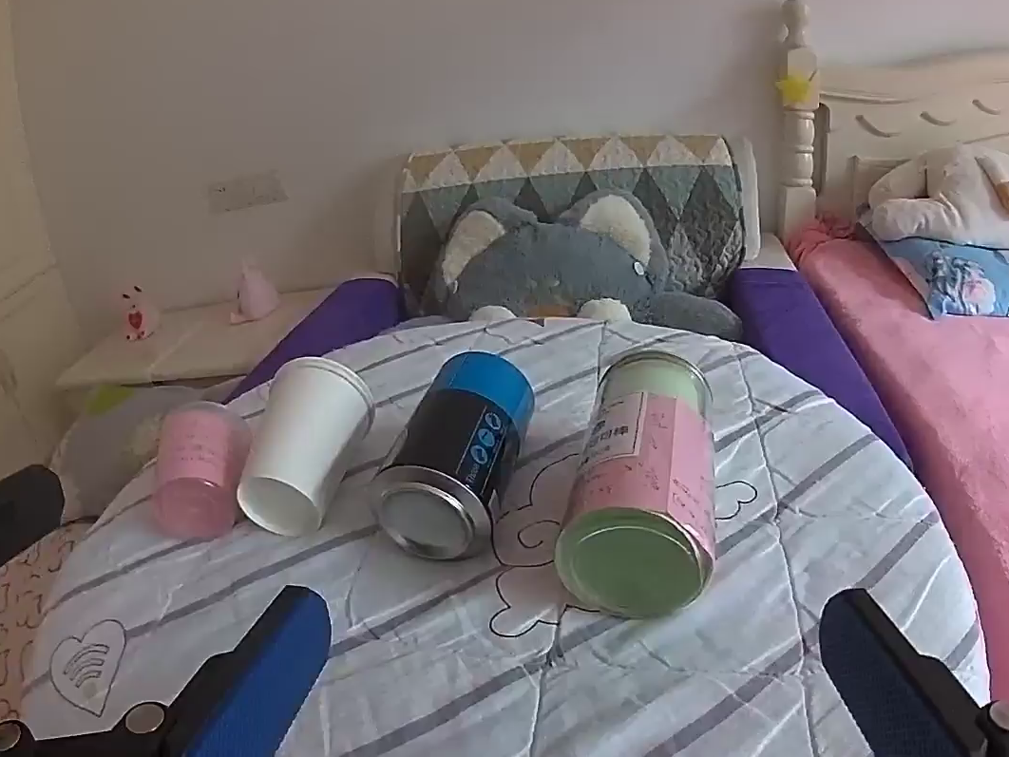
(1) Hey, which is nearer the camera, the green-and-pink canister or the pink cup located at (204, 443)?
Solution: the green-and-pink canister
(2) closest to cam between the white paper cup located at (321, 413) and the grey cat plush?
Solution: the white paper cup
(3) Any idea how wide the green-and-pink canister is?
Solution: 5.9 centimeters
